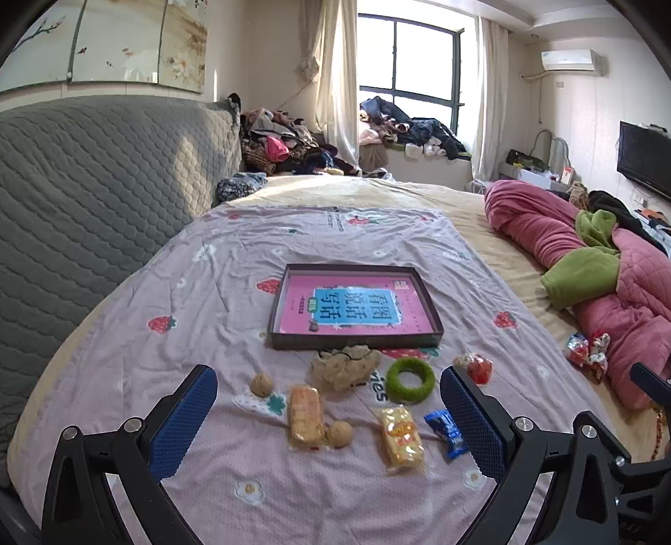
Query: How far away does the spot at pixel (197, 90) sit from the point where this was shot, in cm?
Result: 129
Query: Work out how far the spot at pixel (350, 100) is from the camera's viewpoint. In cm, please.
Result: 228
Query: does the spot at pixel (300, 181) exceed 100 centimeters in distance from the camera
Result: Yes
Query: Camera distance of the spot at pixel (118, 415), in cm?
Result: 25
Query: How far does the spot at pixel (219, 437) lie from the point of view of this shot, in cm?
Result: 27
Query: i need the depth for the spot at pixel (496, 161)
In cm, please.
Result: 266
